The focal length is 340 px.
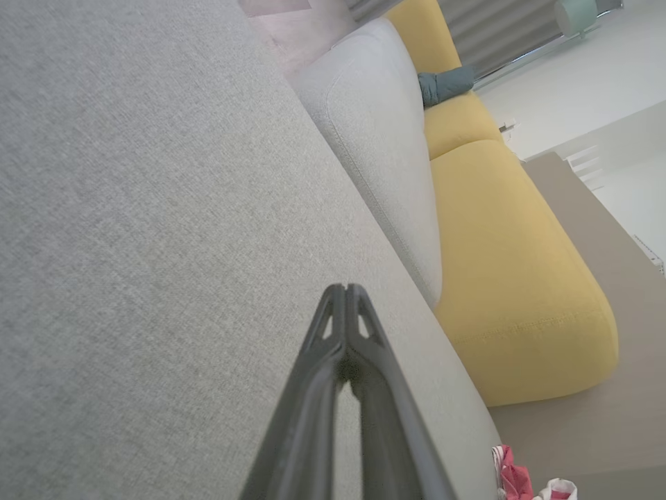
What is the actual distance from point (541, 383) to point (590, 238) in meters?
0.68

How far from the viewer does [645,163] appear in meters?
1.67

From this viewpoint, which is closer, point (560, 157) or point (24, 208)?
point (24, 208)

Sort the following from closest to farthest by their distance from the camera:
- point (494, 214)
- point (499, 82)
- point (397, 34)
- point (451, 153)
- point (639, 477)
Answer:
point (639, 477)
point (494, 214)
point (451, 153)
point (397, 34)
point (499, 82)

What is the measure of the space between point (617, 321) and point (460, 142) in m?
1.08

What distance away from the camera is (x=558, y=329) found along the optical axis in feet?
2.29

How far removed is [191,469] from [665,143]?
237.8cm

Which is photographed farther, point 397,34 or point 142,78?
point 397,34

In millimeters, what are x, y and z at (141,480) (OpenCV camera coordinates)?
(-75, 90, 128)

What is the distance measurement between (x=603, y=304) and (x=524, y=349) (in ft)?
0.64

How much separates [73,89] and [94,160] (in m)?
0.04

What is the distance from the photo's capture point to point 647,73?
1.79 metres

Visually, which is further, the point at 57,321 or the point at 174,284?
the point at 174,284

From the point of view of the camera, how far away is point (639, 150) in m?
1.66

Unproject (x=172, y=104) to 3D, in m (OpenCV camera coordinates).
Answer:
(-0.096, -0.087, 0.206)

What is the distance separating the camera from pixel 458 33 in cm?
318.3

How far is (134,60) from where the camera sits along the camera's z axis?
196 mm

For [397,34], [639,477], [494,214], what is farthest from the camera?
[397,34]

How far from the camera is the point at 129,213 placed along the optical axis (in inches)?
6.25

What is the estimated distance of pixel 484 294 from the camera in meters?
0.82

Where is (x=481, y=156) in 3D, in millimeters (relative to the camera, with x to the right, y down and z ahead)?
(624, -394, 1421)

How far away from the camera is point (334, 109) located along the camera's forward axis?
608mm

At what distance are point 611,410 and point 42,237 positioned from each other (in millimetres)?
1072
